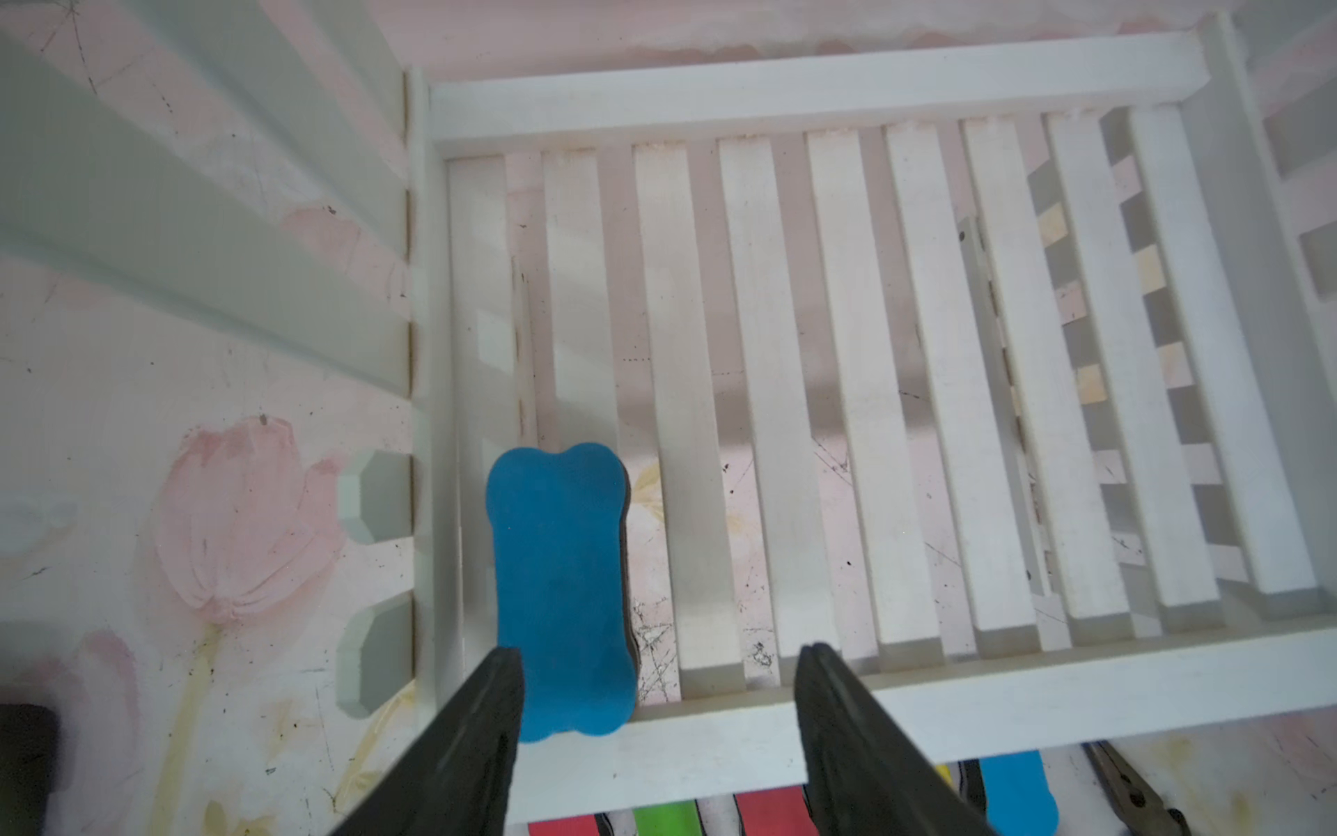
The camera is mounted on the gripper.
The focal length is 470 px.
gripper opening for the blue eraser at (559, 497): 3cm.
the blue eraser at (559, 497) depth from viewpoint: 13cm.
